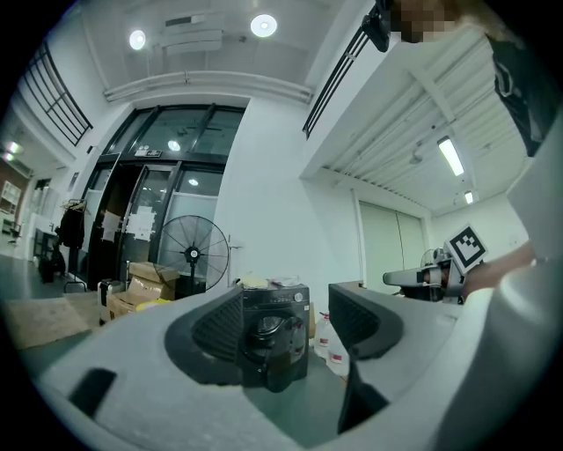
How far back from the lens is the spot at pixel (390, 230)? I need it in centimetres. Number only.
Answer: 278.0
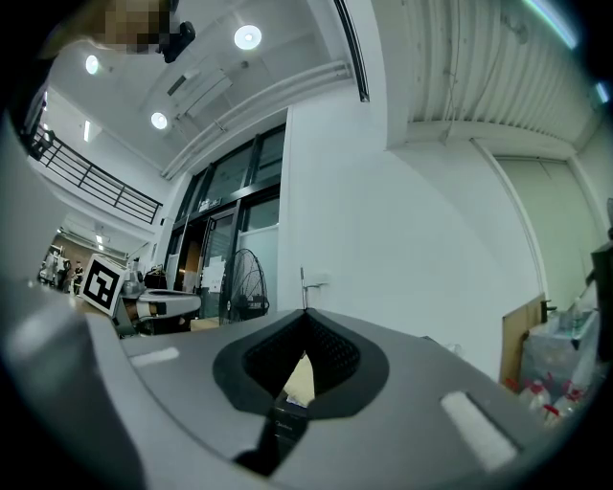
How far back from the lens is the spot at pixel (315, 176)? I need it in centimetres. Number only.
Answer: 140.8
